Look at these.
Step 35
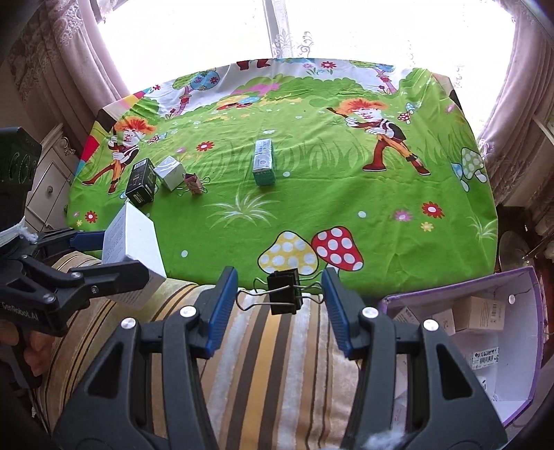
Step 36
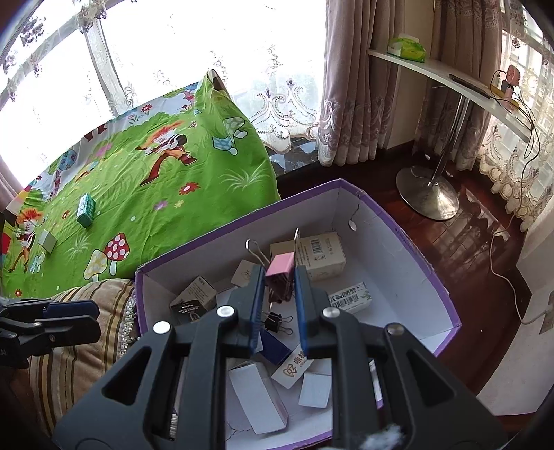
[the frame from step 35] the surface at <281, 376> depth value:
10.6cm
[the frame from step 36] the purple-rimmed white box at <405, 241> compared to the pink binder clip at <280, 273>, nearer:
The pink binder clip
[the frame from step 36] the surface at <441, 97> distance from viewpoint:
88.4cm
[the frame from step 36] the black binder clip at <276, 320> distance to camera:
26.1cm
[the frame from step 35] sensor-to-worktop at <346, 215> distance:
25.5cm
